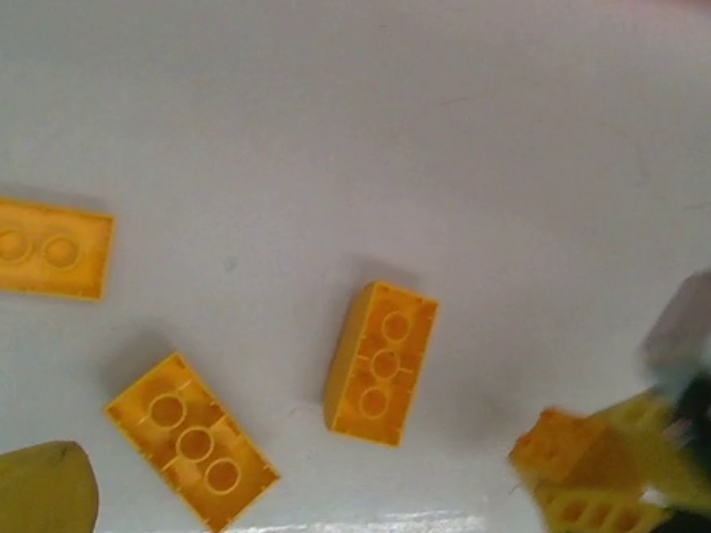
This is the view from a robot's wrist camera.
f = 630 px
Q1. Who's farther from the camera here, the spot at pixel (x=422, y=421) or the spot at pixel (x=81, y=471)?
A1. Looks like the spot at pixel (x=422, y=421).

Q2. Tell me the distance between the loose yellow legos near (x=381, y=362) and the spot at pixel (x=81, y=471).
A2. It comes to 17.2 cm.

Q3. What is the depth value of the loose yellow legos near (x=381, y=362)?
A3. The camera is 26.0 cm from the loose yellow legos near (x=381, y=362).

Q4. Range to the spot at pixel (x=167, y=373)?
A4. 22.9 cm or so.

Q5. Is the spot at pixel (x=213, y=279) less than 13 cm from the camera? Write 1 for yes and 0 for no.
A5. 0

